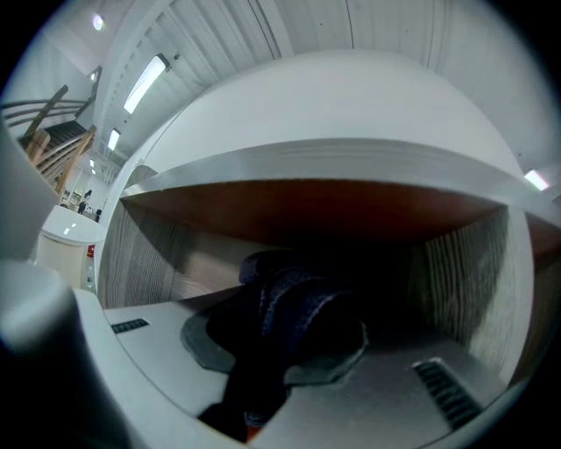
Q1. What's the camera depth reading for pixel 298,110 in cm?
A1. 27.0 centimeters

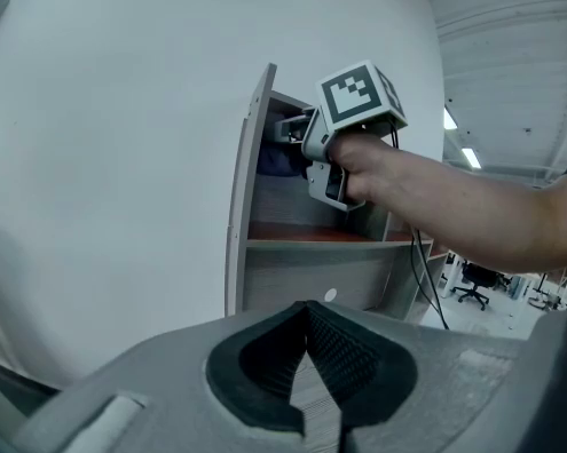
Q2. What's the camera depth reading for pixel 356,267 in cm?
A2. 55.1 centimeters

